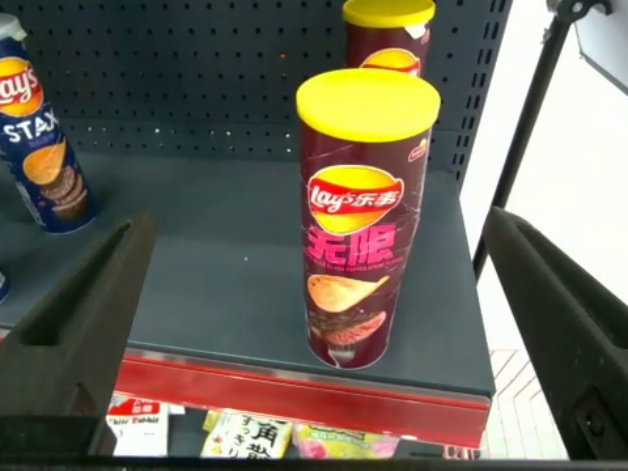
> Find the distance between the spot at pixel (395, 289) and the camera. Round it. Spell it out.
twenty-eight centimetres
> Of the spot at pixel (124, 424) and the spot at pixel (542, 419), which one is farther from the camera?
the spot at pixel (542, 419)
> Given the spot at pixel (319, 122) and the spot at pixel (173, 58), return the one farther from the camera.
the spot at pixel (173, 58)
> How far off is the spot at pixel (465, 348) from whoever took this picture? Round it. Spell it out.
thirty-four centimetres
